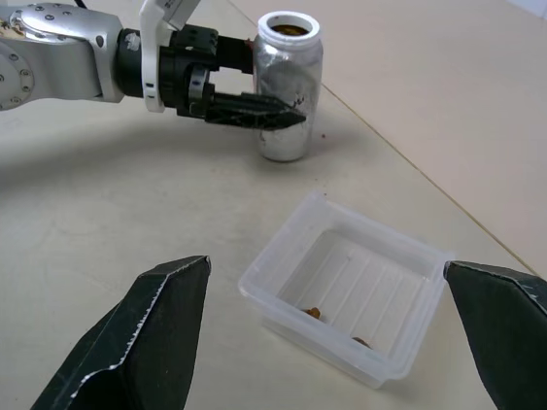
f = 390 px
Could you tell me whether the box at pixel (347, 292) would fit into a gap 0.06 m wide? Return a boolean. false
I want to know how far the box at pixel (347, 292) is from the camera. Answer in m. Depth: 0.253 m.
